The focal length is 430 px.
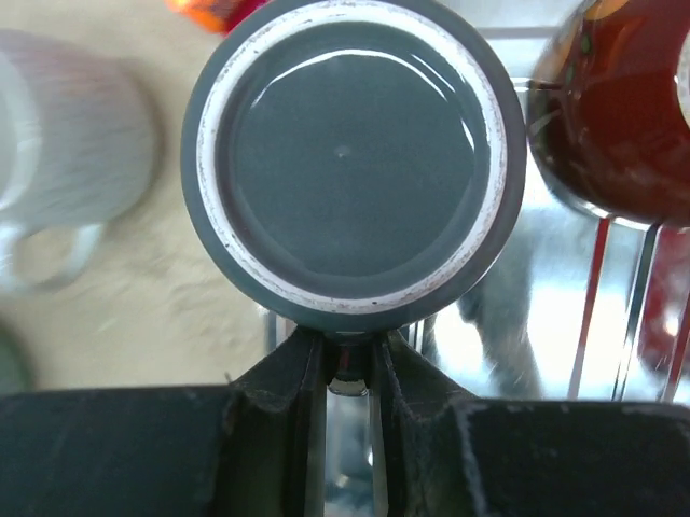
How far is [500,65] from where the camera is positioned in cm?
9.3

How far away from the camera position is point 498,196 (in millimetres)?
97

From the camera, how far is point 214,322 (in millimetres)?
269

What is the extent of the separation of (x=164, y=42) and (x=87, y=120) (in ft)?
0.254

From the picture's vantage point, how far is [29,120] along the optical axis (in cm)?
17.0

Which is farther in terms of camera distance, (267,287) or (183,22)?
(183,22)

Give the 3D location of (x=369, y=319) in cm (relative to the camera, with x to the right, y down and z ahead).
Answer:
(0.4, 1.3, 10.0)

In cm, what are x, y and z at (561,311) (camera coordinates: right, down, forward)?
(10.7, 2.4, 21.8)

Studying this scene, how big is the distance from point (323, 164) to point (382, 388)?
0.169 ft

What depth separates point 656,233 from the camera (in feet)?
0.656

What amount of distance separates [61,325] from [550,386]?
324mm

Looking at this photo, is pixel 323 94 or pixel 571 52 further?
pixel 571 52

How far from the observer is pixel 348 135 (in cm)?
9.7

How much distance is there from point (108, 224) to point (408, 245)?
0.245m

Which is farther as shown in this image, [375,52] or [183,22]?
[183,22]

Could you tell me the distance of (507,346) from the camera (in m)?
0.228

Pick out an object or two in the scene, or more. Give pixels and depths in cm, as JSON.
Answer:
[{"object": "grey mug", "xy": [354, 163], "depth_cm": 9.7}]

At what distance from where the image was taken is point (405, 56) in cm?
9.4
